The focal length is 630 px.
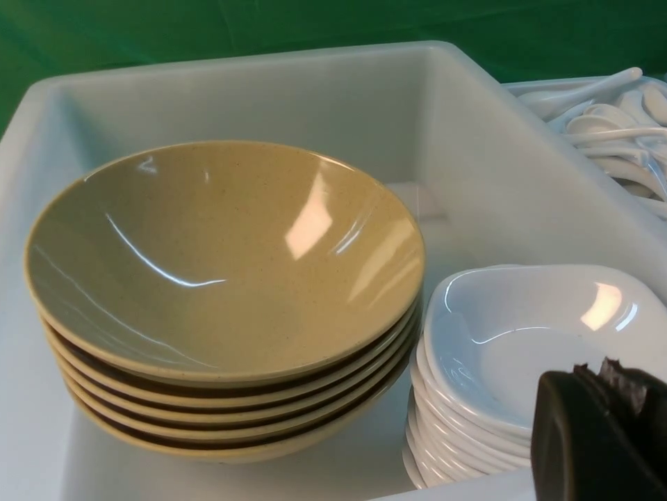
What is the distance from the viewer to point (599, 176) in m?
0.42

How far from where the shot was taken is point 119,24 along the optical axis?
61.3cm

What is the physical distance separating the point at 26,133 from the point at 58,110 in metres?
0.08

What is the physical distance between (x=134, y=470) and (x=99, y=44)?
41.3 centimetres

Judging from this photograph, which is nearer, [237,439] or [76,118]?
[237,439]

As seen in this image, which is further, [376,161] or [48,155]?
[376,161]

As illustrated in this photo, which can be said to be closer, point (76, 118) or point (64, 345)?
point (64, 345)

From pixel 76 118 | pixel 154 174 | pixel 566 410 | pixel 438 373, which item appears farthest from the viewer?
pixel 76 118

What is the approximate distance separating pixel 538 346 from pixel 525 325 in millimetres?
15

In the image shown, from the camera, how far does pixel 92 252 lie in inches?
14.70

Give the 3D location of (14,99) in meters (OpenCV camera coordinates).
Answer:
(-0.315, -0.150, 0.639)

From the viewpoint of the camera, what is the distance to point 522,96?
67.5cm

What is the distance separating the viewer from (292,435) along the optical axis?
12.46 inches

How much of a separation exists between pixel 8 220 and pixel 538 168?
1.191 ft

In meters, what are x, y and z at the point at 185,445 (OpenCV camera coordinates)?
(-0.075, 0.098, 0.319)

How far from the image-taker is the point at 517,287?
36.0 cm

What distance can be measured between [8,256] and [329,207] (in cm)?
20.1

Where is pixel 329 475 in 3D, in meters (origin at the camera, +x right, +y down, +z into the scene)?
(-0.002, 0.140, 0.391)

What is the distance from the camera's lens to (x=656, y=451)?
0.303 feet

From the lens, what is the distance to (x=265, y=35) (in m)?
0.64

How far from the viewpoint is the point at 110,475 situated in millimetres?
403

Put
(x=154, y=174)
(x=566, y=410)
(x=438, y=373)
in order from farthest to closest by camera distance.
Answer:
(x=154, y=174) > (x=438, y=373) > (x=566, y=410)

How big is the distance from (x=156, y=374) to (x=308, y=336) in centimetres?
12.2
